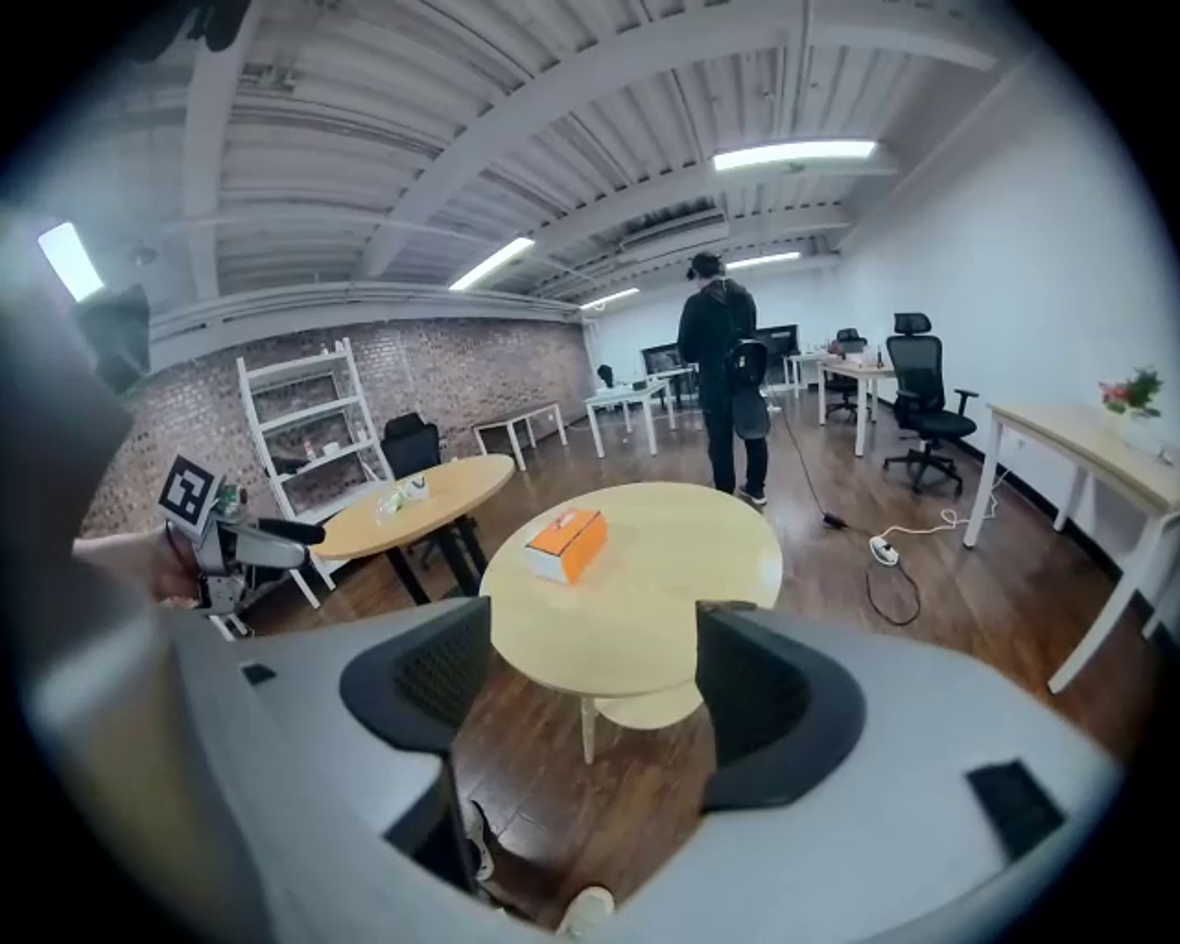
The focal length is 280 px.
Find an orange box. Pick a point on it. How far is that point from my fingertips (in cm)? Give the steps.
Where the fingertips would meet: pixel (574, 596), depth ≈ 10.7 cm
Orange box: pixel (572, 542), depth ≈ 47.1 cm
Ahead = object depth - fingertip depth = 47.1 - 10.7 = 36.4 cm
Right of the fingertips ≈ -2.7 cm
Down from the fingertips ≈ 8.1 cm
Straight-line distance = √(ahead² + right² + down²) = √(36.4² + (-2.7)² + 8.1²) = 37.4 cm
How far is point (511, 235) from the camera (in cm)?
270.4
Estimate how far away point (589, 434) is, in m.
4.905
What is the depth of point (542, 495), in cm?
276.3
